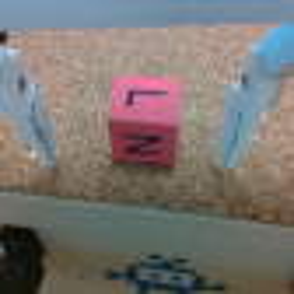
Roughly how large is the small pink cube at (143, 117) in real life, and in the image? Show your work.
Real size ≈ 4.3 cm
Edge pixels: (140, 158), (146, 78)
Apparent size = √((146 - 140)² + (158 - 78)²) = 80 px
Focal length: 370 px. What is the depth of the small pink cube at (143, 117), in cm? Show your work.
Depth = focal length × real size / apparent size = 370 × 4.3 / 80 = 19.9 cm
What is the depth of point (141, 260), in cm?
25.7
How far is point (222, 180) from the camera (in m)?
0.203
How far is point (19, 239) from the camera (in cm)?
23.8
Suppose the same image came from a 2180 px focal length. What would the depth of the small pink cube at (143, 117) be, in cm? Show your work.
Depth = focal length × real size / apparent size = 2180 × 4.3 / 80 = 117.2 cm
